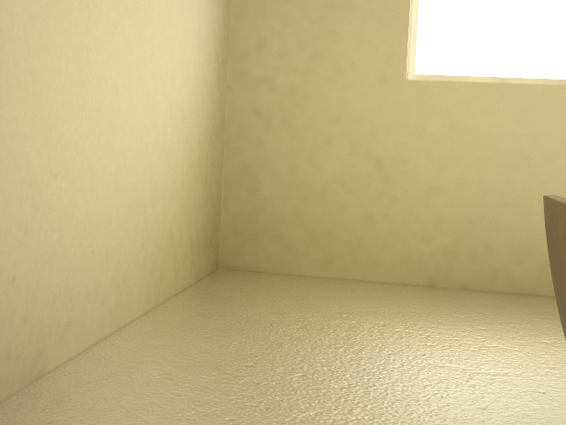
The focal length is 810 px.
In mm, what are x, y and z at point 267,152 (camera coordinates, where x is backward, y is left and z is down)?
(-6255, 117, -464)

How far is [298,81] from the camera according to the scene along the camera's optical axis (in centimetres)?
616

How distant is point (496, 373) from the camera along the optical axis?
3940 mm

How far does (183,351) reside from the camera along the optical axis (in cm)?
401

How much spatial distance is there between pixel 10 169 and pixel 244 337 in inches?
68.2

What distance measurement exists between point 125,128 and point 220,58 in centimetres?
197

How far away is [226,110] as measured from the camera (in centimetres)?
628

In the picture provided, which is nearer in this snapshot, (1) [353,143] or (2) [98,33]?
(2) [98,33]

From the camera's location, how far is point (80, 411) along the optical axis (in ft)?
10.1

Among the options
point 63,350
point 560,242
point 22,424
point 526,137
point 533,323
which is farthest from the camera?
point 526,137

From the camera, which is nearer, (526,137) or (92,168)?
(92,168)

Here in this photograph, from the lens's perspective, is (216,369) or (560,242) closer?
(560,242)

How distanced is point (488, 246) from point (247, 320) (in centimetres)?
218

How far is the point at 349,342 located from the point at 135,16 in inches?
81.4

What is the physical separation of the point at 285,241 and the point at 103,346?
98.3 inches

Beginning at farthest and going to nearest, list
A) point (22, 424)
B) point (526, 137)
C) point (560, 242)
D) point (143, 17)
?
point (526, 137) > point (143, 17) > point (22, 424) > point (560, 242)

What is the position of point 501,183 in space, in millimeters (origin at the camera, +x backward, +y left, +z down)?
(-5975, -1596, -213)

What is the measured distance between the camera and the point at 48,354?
11.5 feet

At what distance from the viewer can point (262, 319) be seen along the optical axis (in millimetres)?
4782

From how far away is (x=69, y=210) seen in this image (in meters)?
3.60

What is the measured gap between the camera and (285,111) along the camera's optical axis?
20.3 feet

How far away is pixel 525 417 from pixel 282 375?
105cm

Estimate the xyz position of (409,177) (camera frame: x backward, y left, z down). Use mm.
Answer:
(-6085, -946, -265)
